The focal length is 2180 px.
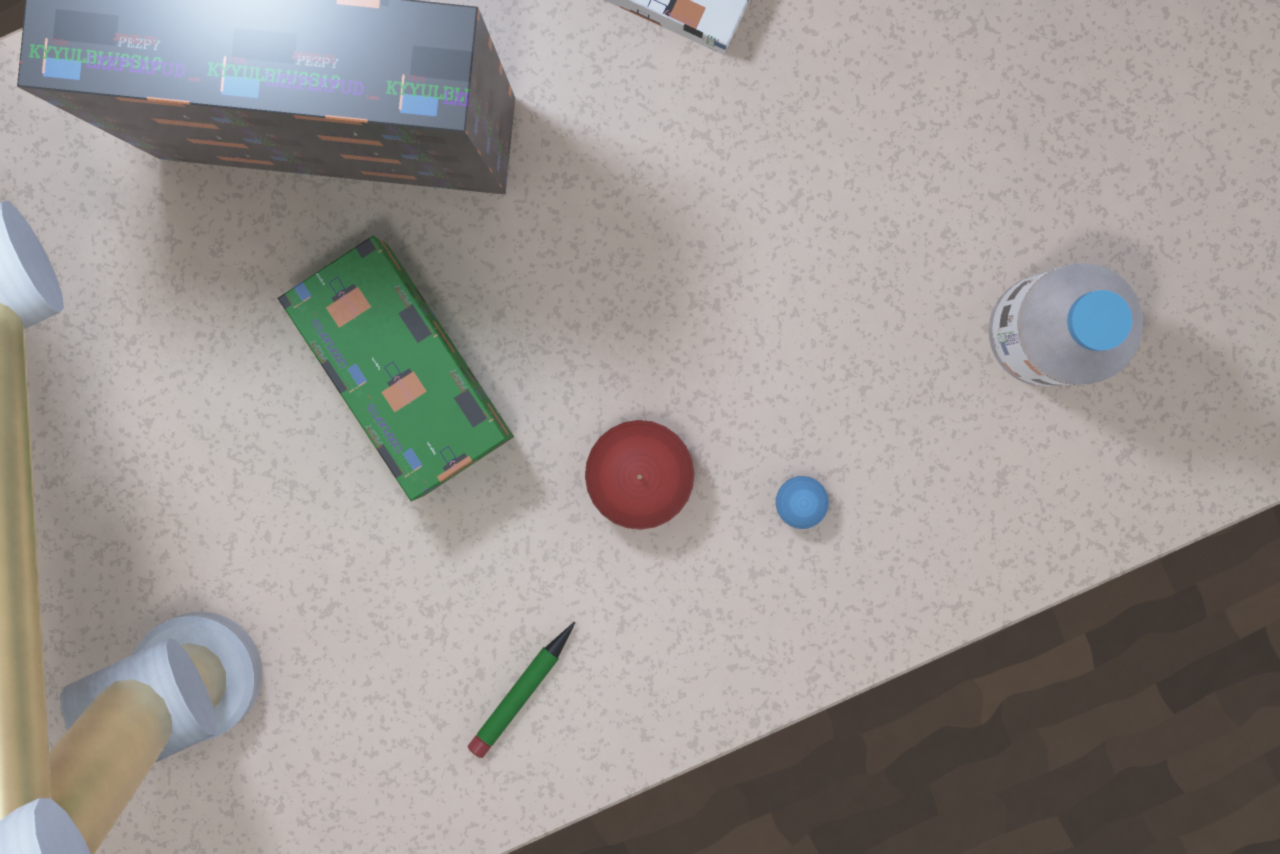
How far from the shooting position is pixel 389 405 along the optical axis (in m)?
1.171

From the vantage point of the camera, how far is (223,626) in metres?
1.215

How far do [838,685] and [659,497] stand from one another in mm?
159

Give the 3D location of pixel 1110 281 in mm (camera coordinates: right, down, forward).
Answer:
(242, -75, 1122)

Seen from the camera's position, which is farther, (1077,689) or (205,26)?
(1077,689)

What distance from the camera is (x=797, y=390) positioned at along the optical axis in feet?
4.084

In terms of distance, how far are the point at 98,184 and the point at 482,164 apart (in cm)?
27.8

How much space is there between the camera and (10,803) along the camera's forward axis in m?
0.806

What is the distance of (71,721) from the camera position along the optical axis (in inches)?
41.97

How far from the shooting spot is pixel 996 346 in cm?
122.4

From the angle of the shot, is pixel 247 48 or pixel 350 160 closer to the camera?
pixel 247 48

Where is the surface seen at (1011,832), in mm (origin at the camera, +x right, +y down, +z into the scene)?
(335, 366, 1966)

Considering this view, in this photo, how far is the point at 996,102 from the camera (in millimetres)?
1243

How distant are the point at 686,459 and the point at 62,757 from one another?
407 millimetres

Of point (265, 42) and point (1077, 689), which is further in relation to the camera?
point (1077, 689)

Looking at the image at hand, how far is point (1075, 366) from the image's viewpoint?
1.121 m

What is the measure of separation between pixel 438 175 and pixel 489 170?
0.206 feet
